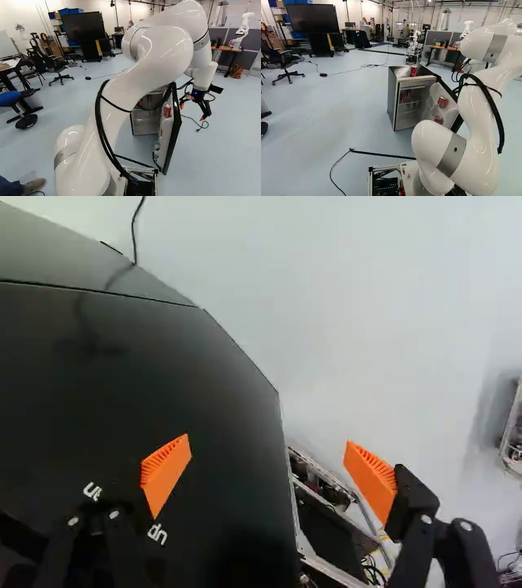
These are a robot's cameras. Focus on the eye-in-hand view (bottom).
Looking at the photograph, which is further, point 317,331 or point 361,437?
point 361,437

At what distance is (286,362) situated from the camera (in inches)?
33.80

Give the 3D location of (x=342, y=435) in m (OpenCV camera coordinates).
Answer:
(0.380, 0.179, 1.007)

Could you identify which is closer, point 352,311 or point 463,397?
point 352,311

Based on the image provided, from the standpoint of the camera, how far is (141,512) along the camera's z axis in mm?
113

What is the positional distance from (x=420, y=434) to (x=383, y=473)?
3.717 ft

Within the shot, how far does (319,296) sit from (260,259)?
26.4 centimetres

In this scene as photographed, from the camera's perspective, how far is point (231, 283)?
0.752m

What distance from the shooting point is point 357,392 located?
918 millimetres

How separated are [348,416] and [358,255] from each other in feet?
2.205

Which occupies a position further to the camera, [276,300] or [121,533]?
[276,300]

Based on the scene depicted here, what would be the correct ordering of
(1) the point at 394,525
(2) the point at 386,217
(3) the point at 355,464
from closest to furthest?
(1) the point at 394,525
(3) the point at 355,464
(2) the point at 386,217

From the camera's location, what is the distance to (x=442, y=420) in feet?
3.204

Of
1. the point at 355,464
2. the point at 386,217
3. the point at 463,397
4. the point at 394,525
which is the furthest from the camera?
the point at 463,397

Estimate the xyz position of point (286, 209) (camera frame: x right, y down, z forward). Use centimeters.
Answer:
(6.4, -66.8, 66.7)

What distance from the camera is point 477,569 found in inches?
3.05

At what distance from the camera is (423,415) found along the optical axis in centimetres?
96.7

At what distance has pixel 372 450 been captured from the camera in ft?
3.401

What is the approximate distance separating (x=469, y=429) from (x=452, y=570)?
4.334ft

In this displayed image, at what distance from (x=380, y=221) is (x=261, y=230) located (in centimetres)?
43.3

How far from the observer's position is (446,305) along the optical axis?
779 mm

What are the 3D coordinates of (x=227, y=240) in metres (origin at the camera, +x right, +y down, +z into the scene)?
(-0.147, -0.581, 0.702)

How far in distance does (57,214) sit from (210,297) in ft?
2.113
